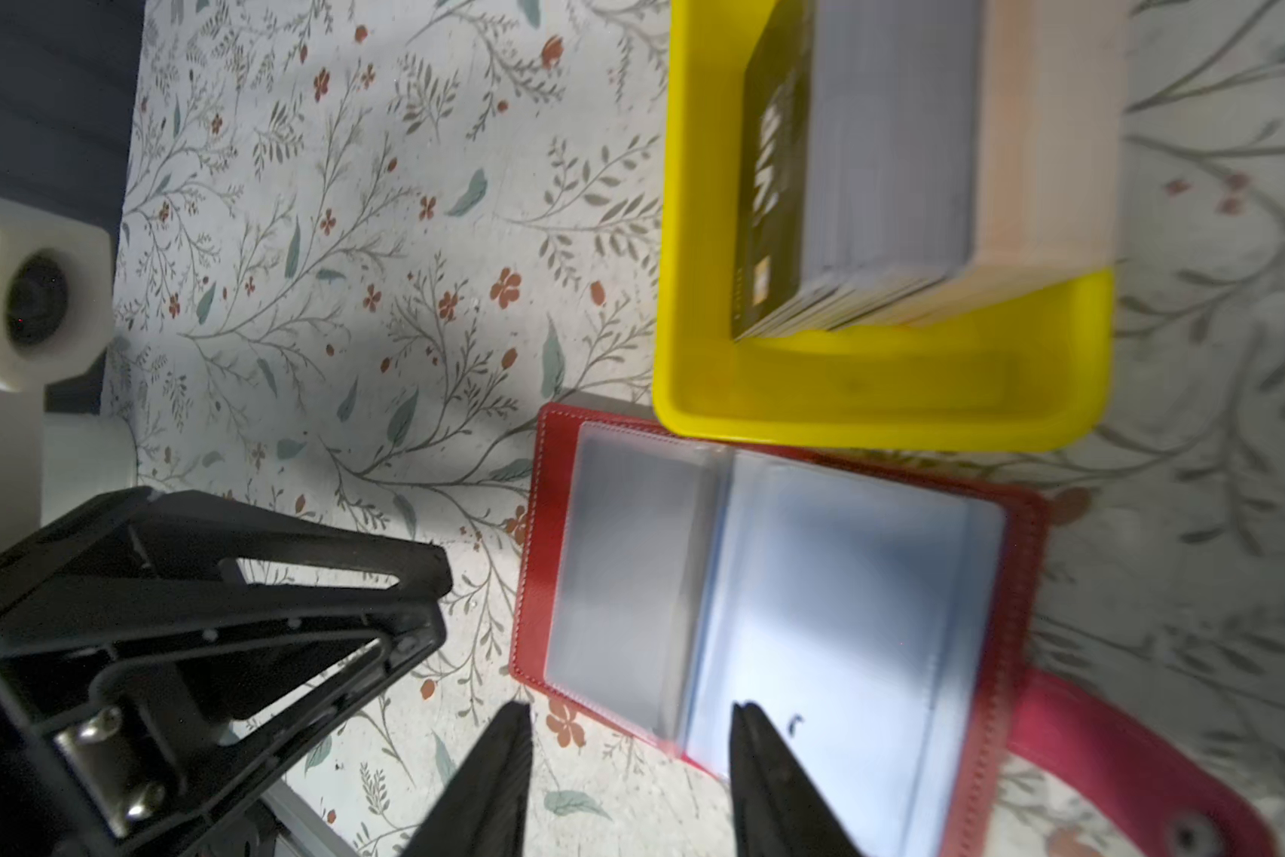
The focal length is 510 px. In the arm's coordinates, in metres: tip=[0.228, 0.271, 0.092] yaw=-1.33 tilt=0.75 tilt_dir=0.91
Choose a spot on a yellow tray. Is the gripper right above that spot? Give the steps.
Yellow tray: pixel (996, 378)
Spot straight below the gripper: (741, 637)
Gap right in the image ≈ 0.069 m
Gap up in the image ≈ 0.070 m
Image right, in the arm's axes = (cos(yaw), sin(yaw)) = (cos(-1.33), sin(-1.33)) = (0.238, -0.971)
Image up, in the arm's axes = (-sin(yaw), cos(yaw)) = (0.971, 0.238)
Move = gap right × image right + gap up × image up = 0.069 × (0.238, -0.971) + 0.070 × (0.971, 0.238) = (0.084, -0.050) m
Target = tip + move = (0.228, 0.271) + (0.084, -0.050) = (0.312, 0.221) m
Distance to move = √(0.084² + (-0.050)²) = 0.098 m
Lined up (within 0.02 m)? 0.098 ≥ 0.02, so no
